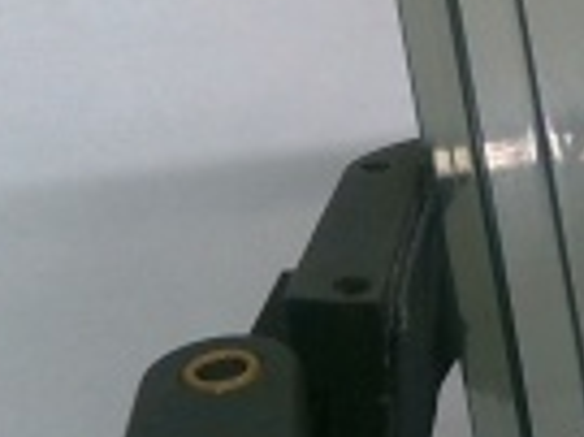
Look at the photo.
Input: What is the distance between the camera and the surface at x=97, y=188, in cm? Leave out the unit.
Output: 16
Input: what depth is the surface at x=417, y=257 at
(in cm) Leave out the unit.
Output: 9
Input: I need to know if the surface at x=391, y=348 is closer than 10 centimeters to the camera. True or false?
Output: true
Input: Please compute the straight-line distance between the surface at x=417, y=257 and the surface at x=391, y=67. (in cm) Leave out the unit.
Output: 11
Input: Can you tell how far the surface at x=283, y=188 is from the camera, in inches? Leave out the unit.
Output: 6
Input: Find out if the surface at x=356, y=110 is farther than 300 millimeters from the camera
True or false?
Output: false
